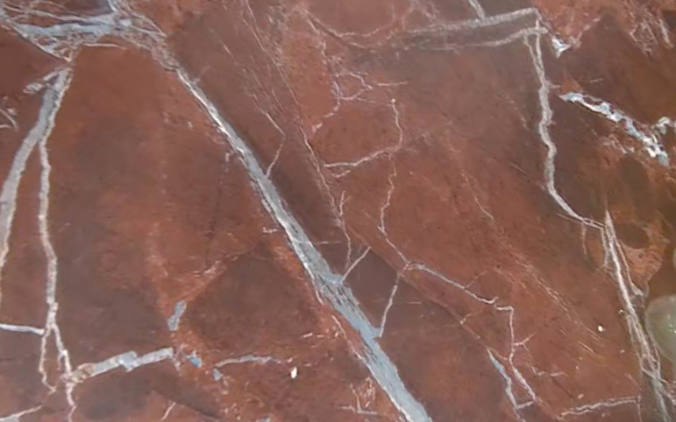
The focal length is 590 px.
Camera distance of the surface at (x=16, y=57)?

~18.5 cm

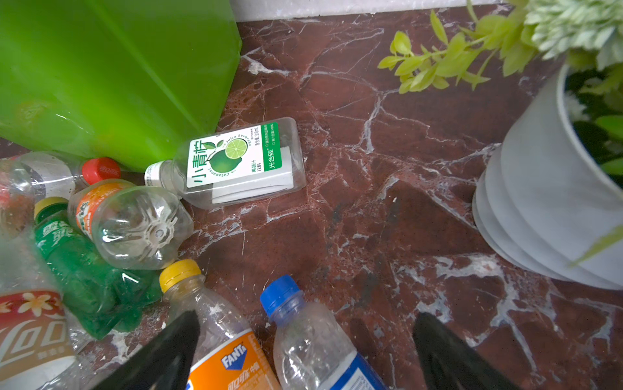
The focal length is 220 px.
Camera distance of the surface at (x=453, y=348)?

~7.0 cm

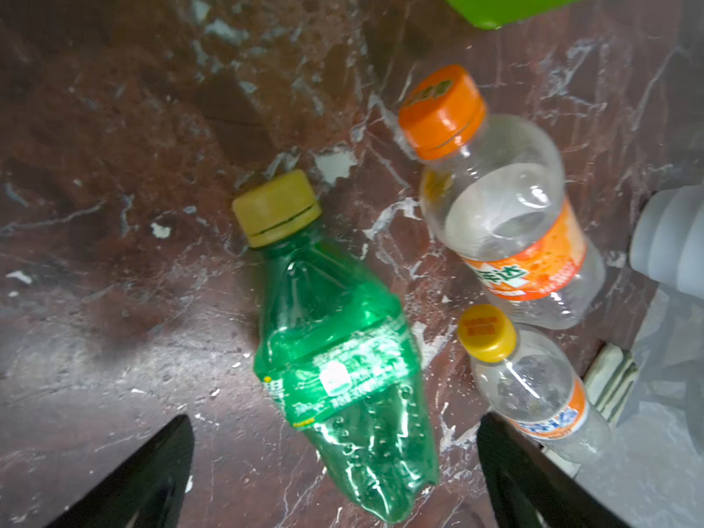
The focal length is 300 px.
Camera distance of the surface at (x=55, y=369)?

~10.0 cm

